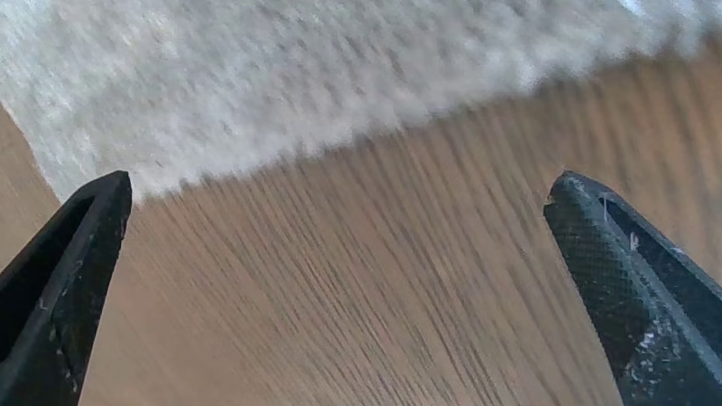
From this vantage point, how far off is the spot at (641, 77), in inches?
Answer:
I'd estimate 5.1in.
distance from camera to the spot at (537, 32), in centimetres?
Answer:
Close to 12.2cm.
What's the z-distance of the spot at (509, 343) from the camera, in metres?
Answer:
I'd estimate 0.185m.
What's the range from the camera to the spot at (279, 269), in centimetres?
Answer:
Estimated at 22.6cm.
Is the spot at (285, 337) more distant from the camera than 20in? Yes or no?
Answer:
no
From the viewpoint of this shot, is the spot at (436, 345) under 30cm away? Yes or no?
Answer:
yes
